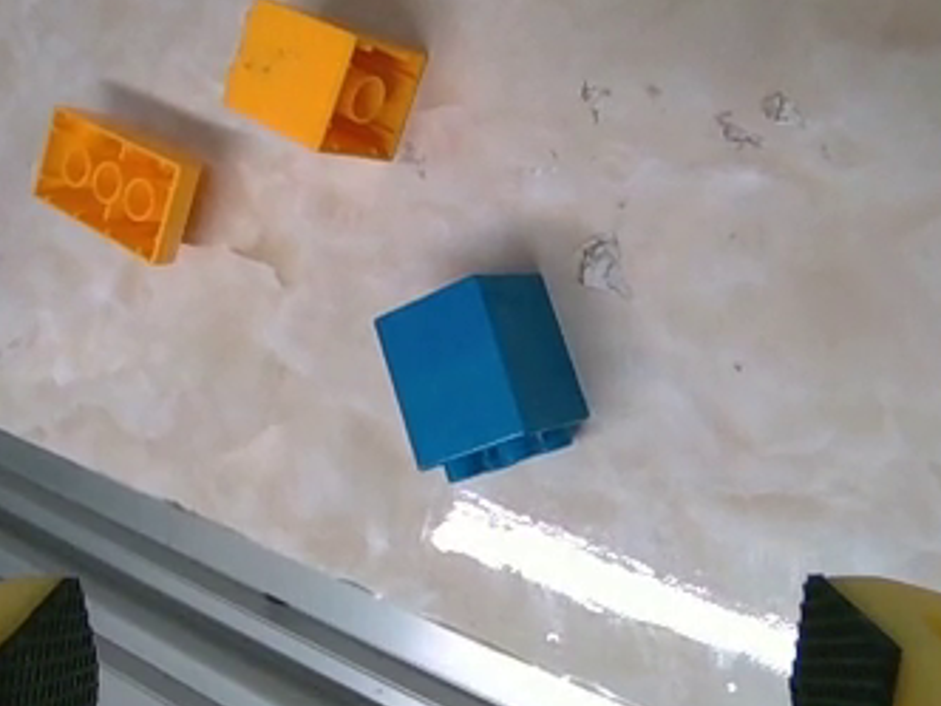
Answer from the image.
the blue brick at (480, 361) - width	4.2 centimetres
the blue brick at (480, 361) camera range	25.4 centimetres
